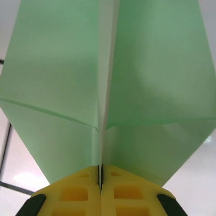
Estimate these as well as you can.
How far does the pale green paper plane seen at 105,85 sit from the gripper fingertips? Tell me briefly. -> 2.4 inches, roughly.
